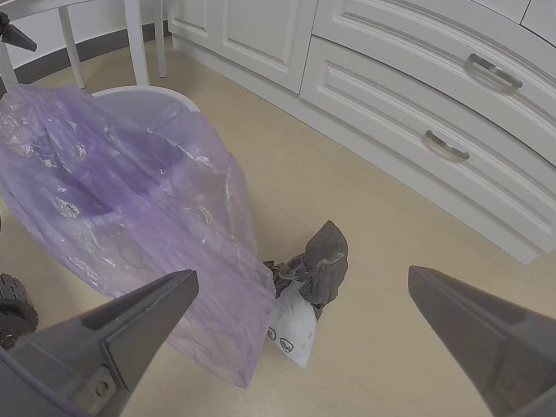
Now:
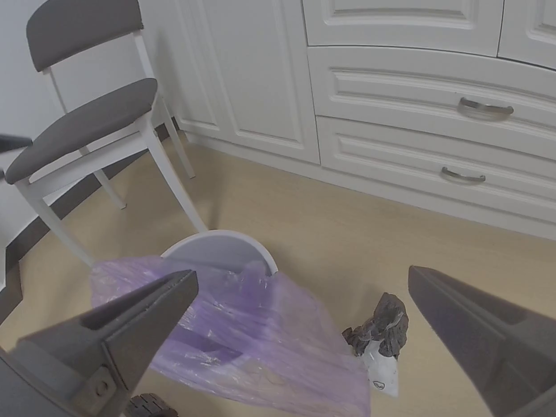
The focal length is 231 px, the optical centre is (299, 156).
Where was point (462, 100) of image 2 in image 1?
[472, 56]
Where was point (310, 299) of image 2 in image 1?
[226, 152]
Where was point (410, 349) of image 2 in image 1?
[336, 316]
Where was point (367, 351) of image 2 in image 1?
[284, 295]
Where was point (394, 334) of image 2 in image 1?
[325, 274]
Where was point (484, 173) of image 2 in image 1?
[469, 151]
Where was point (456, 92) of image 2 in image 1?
[468, 46]
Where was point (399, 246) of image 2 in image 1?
[355, 202]
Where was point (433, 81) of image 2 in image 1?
[448, 26]
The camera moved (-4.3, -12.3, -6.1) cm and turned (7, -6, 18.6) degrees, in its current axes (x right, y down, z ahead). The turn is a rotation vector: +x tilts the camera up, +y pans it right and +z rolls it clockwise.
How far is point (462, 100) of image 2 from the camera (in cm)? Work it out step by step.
Match in image 1: (472, 56)
Lens distortion: too large to triangulate
Estimated depth ≈ 38.7 cm
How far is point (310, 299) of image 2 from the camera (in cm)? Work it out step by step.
Match in image 1: (226, 152)
Lens distortion: too large to triangulate
Estimated depth ≈ 22.7 cm
